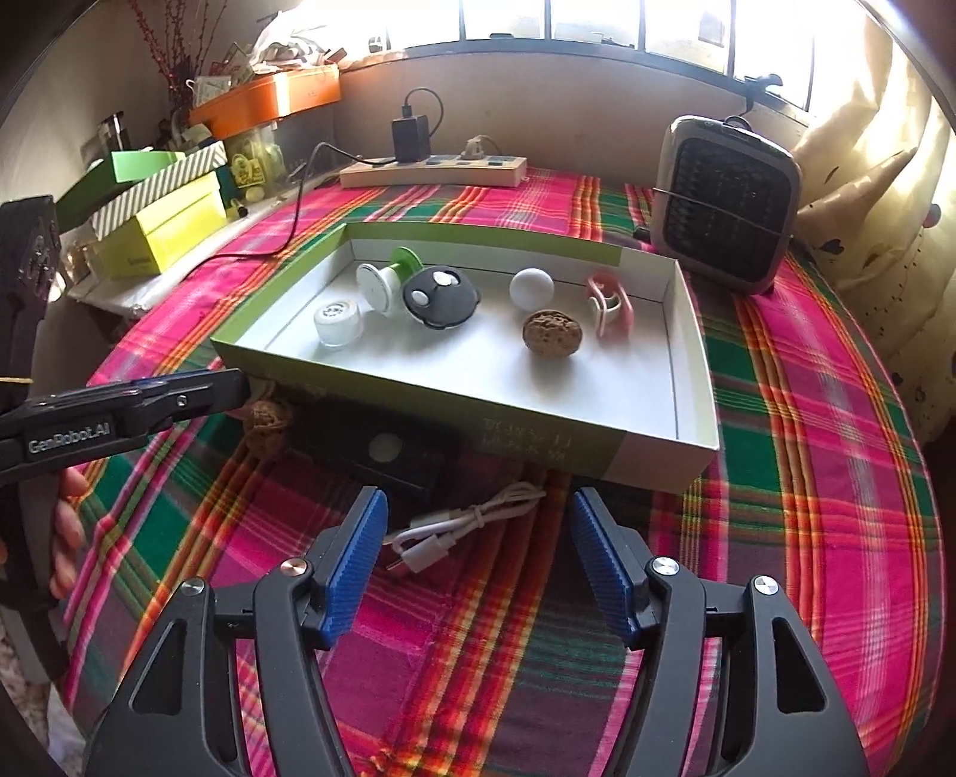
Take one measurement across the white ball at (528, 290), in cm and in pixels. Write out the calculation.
True size ~ 2.6 cm
Endpoints: (509, 290), (554, 290)
Apparent size = 554 - 509 = 45 px
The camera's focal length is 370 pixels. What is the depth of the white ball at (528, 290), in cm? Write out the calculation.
Distance from the camera = focal length * true size / apparent size = 370 * 2.6 / 45 = 21.4 cm
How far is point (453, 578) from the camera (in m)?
0.12
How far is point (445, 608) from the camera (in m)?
0.11
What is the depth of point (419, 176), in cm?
40.0
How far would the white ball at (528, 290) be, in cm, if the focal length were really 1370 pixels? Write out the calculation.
Distance from the camera = focal length * true size / apparent size = 1370 * 2.6 / 45 = 79.2 cm
